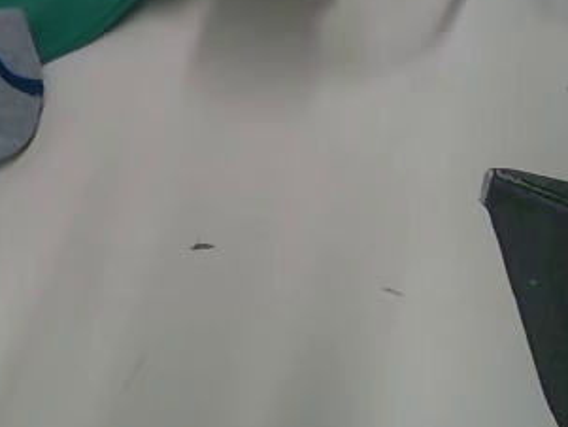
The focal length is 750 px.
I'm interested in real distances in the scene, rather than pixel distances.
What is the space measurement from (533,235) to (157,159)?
0.19 m

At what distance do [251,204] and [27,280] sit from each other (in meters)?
0.08

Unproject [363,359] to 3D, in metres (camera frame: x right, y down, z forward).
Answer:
(0.022, 0.042, 0.230)

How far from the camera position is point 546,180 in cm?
9.9

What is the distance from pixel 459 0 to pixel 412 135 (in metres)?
0.09

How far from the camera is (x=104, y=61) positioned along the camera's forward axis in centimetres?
30.0

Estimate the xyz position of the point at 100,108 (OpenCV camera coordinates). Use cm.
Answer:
(-7.1, -4.1, 28.3)

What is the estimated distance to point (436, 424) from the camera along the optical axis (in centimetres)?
22.1

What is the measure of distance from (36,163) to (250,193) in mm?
78

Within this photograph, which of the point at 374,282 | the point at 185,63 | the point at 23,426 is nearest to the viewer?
the point at 23,426

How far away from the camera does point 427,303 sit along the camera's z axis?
0.24m

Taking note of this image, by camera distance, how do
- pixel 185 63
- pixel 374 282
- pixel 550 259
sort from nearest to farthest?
pixel 550 259
pixel 374 282
pixel 185 63

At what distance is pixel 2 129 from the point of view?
25.9cm

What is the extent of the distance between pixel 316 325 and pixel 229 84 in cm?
11.0

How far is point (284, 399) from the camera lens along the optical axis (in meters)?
0.22

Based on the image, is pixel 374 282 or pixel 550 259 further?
pixel 374 282

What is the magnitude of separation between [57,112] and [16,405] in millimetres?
117

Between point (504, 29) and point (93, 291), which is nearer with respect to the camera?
point (93, 291)

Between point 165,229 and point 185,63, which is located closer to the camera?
point 165,229

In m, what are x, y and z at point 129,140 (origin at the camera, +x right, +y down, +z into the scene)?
(-0.058, -0.027, 0.274)

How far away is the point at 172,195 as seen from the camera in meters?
0.26

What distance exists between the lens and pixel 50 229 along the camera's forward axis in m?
0.25

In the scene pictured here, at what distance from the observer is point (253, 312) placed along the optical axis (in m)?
0.24
